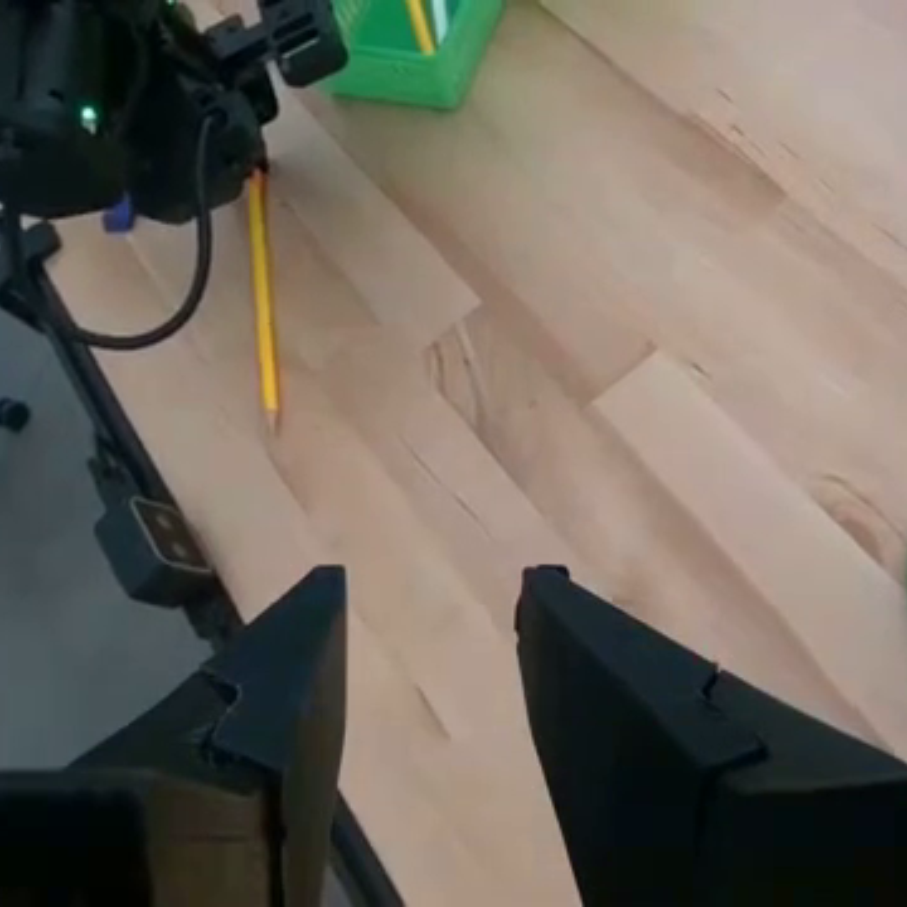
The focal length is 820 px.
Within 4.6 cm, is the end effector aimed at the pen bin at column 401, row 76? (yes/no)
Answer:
No
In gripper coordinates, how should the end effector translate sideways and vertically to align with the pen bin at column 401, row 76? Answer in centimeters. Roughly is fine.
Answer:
1 cm to the right; 9 cm up
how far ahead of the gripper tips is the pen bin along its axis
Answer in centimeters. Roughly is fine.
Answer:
39 cm
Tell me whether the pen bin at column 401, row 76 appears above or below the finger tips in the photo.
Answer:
Above
